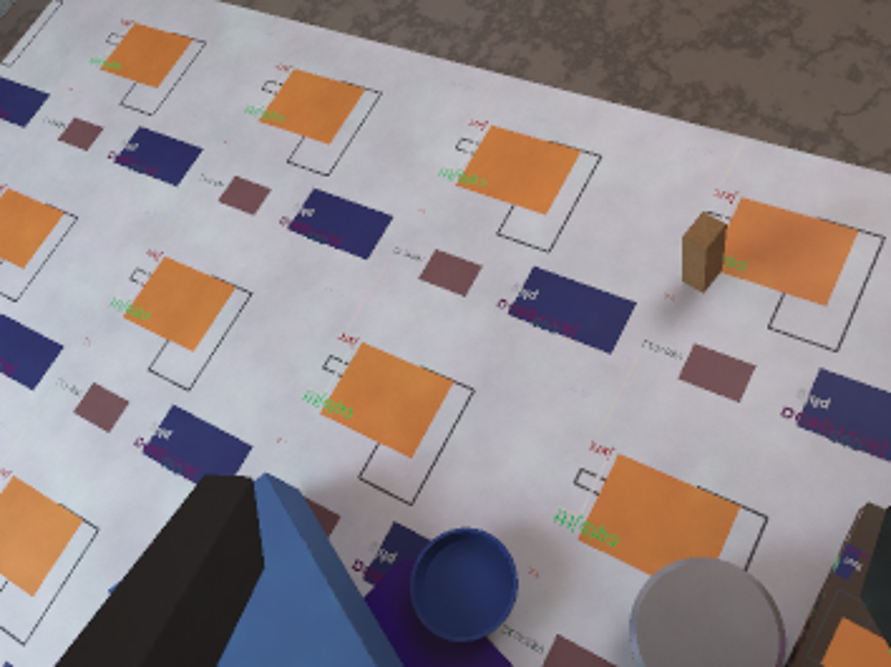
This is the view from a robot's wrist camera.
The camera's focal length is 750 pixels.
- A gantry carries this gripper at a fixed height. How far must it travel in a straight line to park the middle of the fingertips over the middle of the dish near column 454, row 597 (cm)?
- roughly 11.5 cm
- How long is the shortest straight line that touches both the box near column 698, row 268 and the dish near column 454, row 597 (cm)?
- roughly 22.3 cm
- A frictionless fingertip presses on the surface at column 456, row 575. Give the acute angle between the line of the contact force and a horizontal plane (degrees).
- roughly 90 deg
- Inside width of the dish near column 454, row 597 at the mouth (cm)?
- roughly 6.5 cm
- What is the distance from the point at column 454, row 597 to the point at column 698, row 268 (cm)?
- roughly 27.0 cm
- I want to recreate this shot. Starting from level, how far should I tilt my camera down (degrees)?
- roughly 60 deg
